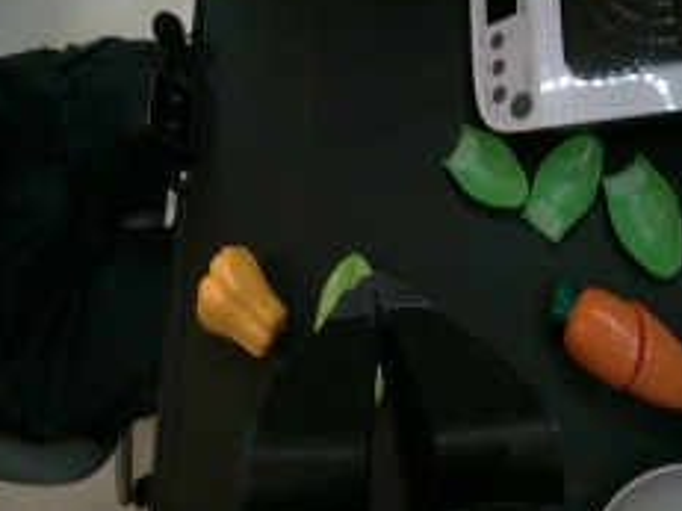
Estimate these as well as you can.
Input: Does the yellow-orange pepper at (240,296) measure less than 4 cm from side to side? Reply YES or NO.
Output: NO
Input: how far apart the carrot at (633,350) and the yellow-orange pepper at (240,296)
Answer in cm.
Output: 23.8 cm
